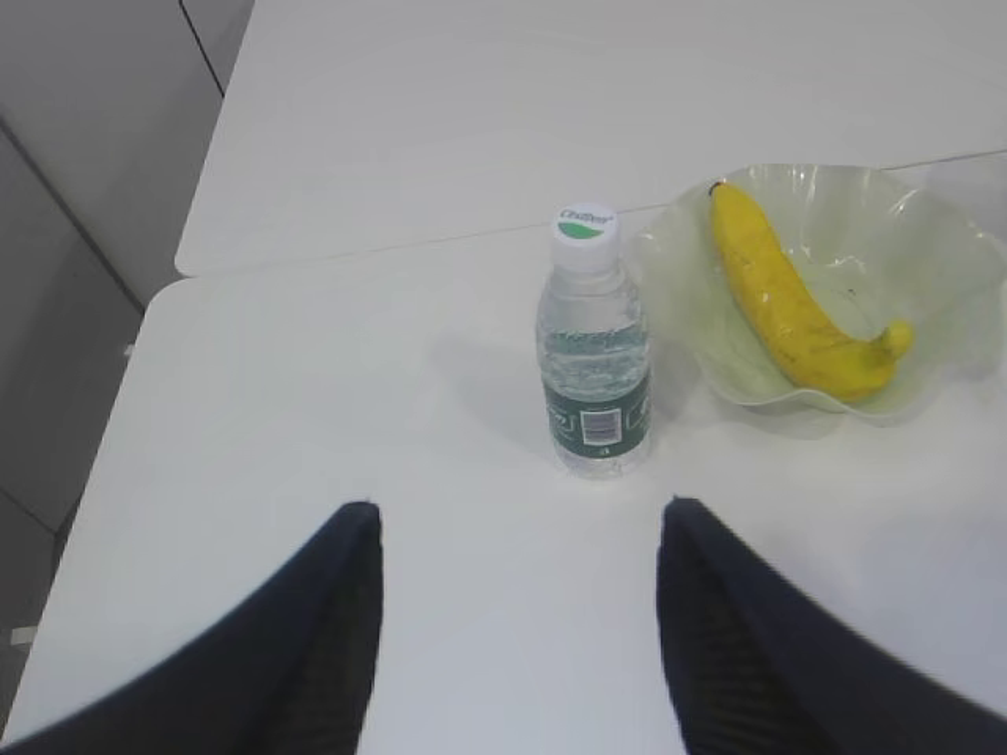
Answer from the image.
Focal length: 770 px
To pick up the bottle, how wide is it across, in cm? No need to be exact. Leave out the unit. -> 5
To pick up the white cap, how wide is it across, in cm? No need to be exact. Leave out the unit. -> 3
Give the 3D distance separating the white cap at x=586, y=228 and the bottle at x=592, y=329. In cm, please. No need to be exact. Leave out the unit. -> 5
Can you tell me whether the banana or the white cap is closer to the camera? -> white cap
